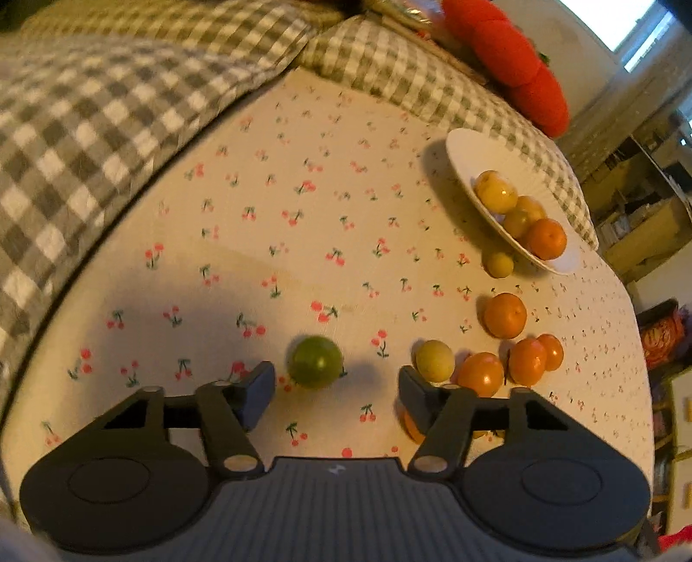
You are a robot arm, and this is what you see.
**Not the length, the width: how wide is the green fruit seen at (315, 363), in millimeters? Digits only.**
27

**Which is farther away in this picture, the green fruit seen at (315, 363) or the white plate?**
white plate

